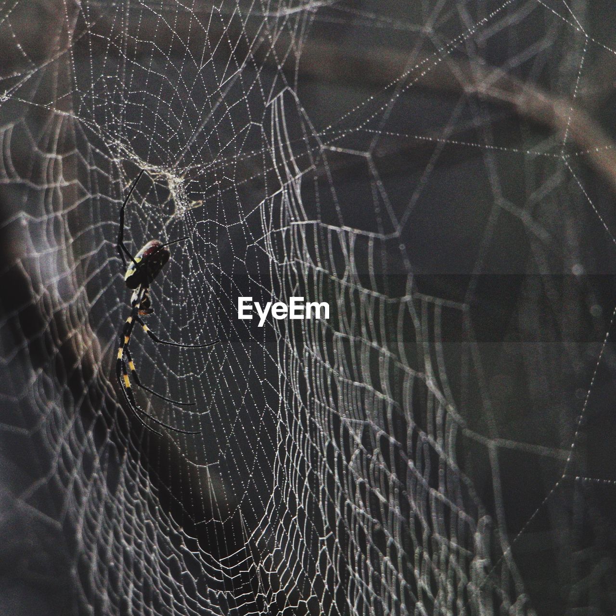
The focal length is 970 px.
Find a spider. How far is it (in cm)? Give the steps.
Location: (143, 308)
Opposite edges: (140, 171), (151, 430)
Size in the image = sqrt((151 - 140)^2 + (430 - 171)^2) = 259 px
Physical size ≈ 9.0 cm
Depth = focal length * physical size / size in the image = 970 * 9.0 / 259 = 33.7 cm
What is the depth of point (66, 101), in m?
0.36
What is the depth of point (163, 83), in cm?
32.1
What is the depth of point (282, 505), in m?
0.35
